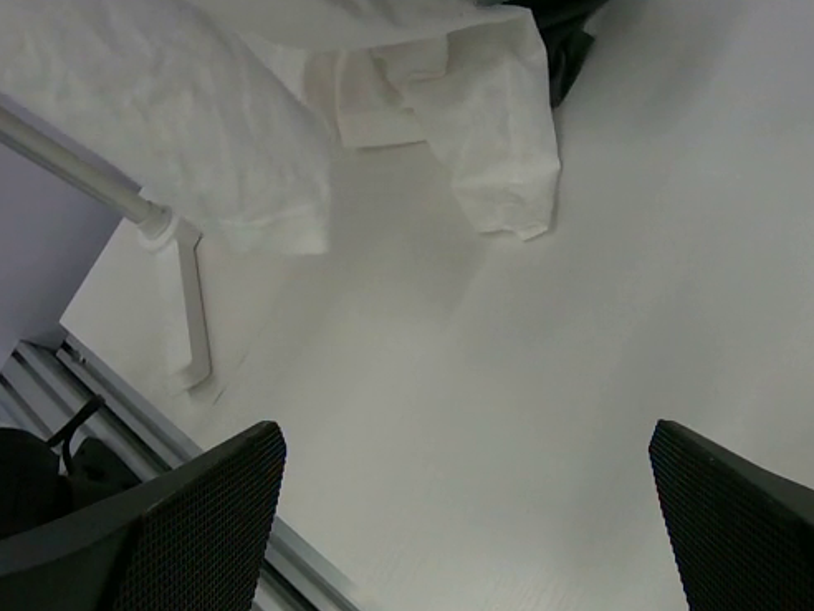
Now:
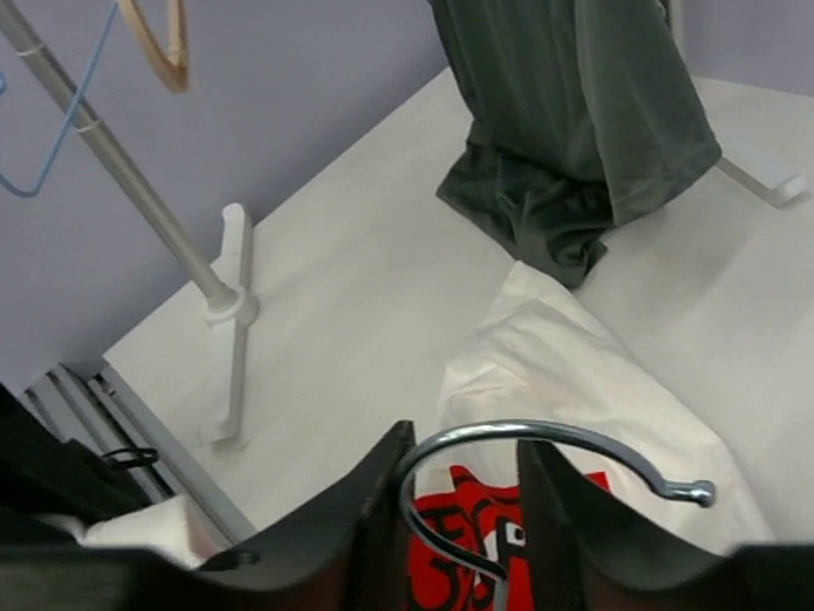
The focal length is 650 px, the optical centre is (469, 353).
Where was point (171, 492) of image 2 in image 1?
[155, 455]
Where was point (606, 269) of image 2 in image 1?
[597, 67]
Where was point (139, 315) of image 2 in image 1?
[88, 262]
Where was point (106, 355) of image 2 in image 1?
[62, 319]
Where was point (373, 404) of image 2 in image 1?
[346, 311]
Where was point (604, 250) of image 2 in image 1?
[591, 44]
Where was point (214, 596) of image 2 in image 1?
on the gripper
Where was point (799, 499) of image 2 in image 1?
out of view
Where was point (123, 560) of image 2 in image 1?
on the gripper
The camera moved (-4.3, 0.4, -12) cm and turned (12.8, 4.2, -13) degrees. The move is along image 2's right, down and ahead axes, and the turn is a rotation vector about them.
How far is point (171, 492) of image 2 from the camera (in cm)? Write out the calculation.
Match in image 1: (155, 455)
Lens distortion: small
With the camera's turn undone = (155, 455) rotated by (-12.8, -4.2, 13) degrees = (42, 530)
Shift in x = 42 − 171 = -129 px
Pixels from centre = 42 − 469 = -427 px
Depth = (focal length × move right − pixels from centre × move ahead) ÷ shift = (650 × (-4.3) − (-427) × (-12)) ÷ (-129) = (-2795 − 5124) ÷ (-129) = -7919 ÷ (-129) = 61.4 cm
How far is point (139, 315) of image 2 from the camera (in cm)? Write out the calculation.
Match in image 1: (88, 262)
Lens distortion: small
With the camera's turn undone = (88, 262) rotated by (-12.8, -4.2, 13) degrees = (45, 315)
Shift in x = 45 − 139 = -94 px
Pixels from centre = 45 − 469 = -424 px
Depth = (focal length × move right − pixels from centre × move ahead) ÷ shift = (650 × (-4.3) − (-424) × (-12)) ÷ (-94) = (-2795 − 5088) ÷ (-94) = -7883 ÷ (-94) = 83.9 cm
